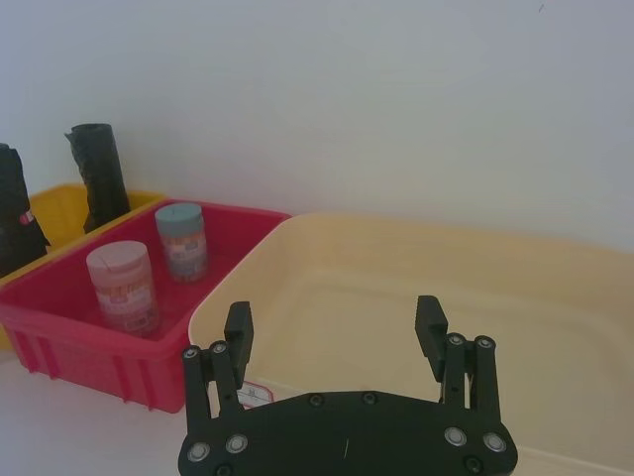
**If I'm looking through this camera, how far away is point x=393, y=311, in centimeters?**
Somewhere near 40.8 centimeters.

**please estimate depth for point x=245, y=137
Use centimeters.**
I'd estimate 45.7 centimeters.

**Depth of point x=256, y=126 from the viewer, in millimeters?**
That's 446 millimeters.

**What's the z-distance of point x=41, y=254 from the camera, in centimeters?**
It's 40.9 centimeters away.

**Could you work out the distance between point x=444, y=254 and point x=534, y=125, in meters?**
Roughly 0.150 meters.

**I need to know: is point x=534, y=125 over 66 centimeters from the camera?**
no

